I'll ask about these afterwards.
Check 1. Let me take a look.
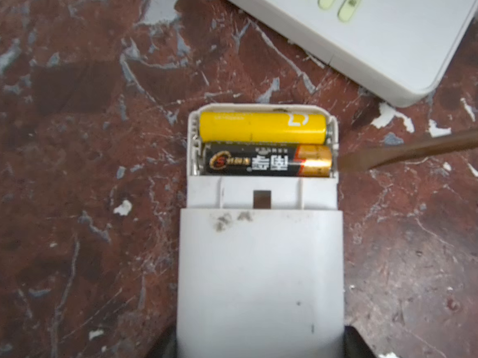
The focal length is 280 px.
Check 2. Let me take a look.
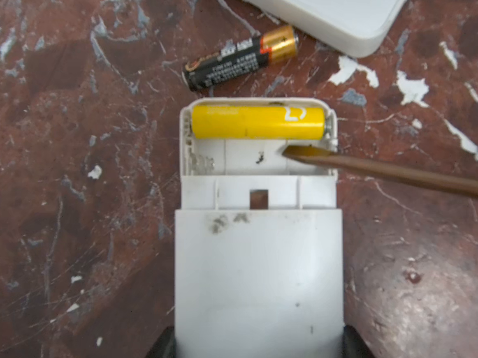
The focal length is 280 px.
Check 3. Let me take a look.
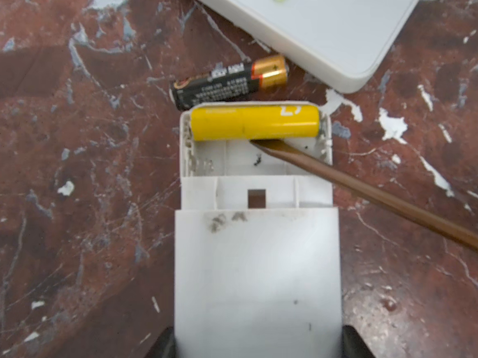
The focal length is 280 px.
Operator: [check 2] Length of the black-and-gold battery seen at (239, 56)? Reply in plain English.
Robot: My estimate is 1.7 in.
